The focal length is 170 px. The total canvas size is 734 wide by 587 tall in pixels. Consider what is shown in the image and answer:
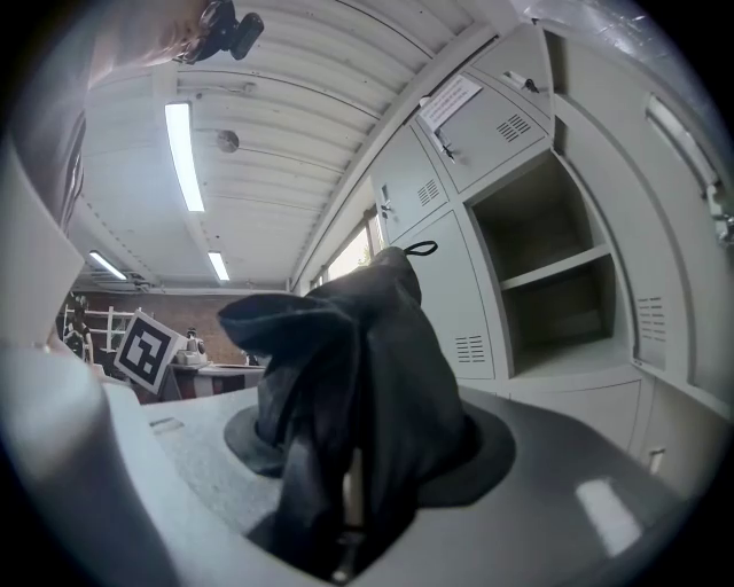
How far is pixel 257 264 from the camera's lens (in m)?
3.60

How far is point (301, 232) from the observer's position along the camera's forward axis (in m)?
2.89

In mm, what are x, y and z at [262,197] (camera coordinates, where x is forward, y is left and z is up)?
(1973, 1432, 1290)

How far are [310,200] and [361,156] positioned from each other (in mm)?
1036

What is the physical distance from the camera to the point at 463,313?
37.9cm

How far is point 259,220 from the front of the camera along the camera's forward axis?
93.36 inches

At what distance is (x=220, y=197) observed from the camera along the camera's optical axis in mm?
1733

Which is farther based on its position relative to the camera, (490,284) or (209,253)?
(209,253)

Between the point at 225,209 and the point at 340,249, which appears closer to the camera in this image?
the point at 225,209

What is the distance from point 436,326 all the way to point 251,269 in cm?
454.0

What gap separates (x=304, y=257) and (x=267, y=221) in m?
1.12

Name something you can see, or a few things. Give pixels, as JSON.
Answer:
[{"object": "umbrella", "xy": [356, 377]}]

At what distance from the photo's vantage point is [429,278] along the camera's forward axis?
0.47m

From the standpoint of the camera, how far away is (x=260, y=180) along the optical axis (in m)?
1.72

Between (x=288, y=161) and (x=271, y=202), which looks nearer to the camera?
(x=288, y=161)

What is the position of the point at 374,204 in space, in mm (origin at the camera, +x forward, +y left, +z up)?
(2077, -89, 1127)

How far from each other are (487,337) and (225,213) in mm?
3173

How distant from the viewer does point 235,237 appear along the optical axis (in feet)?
8.45
